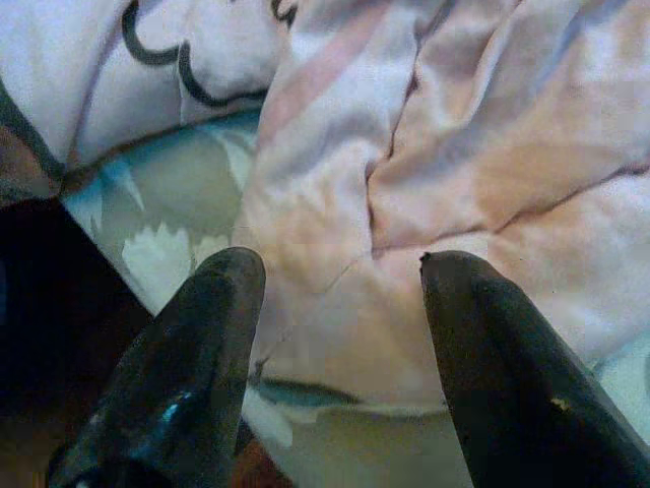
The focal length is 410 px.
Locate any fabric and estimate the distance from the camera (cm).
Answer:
(488, 133), 11.0 centimeters
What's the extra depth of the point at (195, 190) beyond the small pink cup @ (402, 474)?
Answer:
The camera can't see the small pink cup from here.
